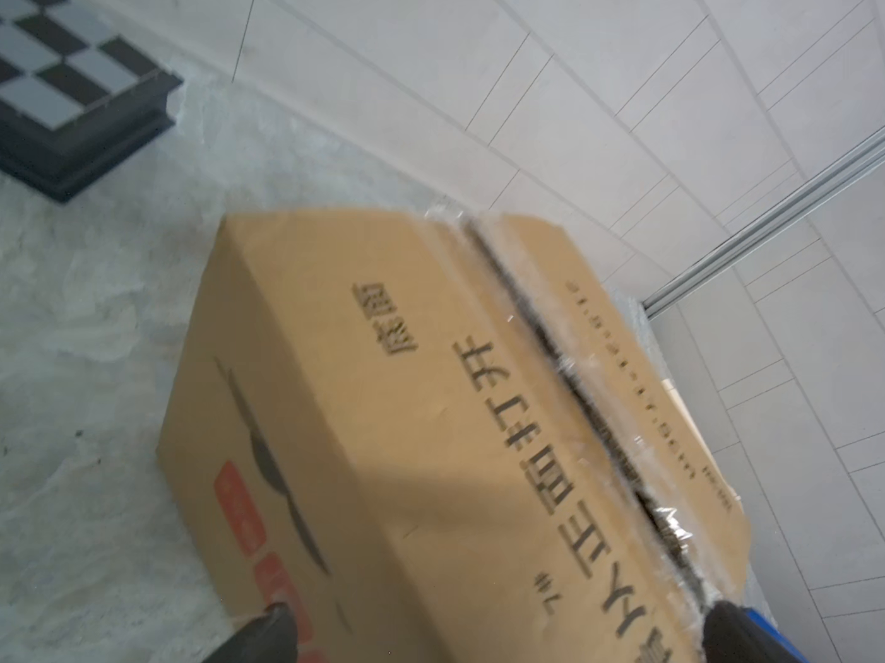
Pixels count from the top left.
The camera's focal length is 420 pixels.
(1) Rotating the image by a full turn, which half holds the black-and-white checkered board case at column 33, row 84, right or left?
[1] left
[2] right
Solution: [1]
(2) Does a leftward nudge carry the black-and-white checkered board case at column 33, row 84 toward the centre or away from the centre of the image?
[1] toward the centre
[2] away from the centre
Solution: [2]
